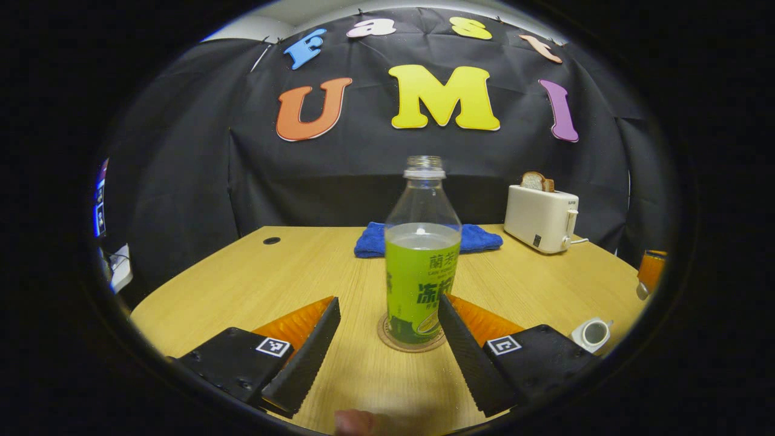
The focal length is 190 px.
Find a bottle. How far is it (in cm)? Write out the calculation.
Position in the image: (424, 227)
Edge pixels: (385, 251), (458, 251)
Size in the image = 458 - 385 = 73 px
Real size ≈ 5.1 cm
Depth = focal length * real size / size in the image = 190 * 5.1 / 73 = 13.3 cm
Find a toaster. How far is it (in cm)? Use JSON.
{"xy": [542, 212], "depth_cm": 31.6}
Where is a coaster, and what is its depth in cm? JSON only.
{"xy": [404, 347], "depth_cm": 15.2}
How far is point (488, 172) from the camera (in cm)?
48.5
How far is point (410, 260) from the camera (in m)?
0.123
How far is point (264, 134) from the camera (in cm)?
51.8
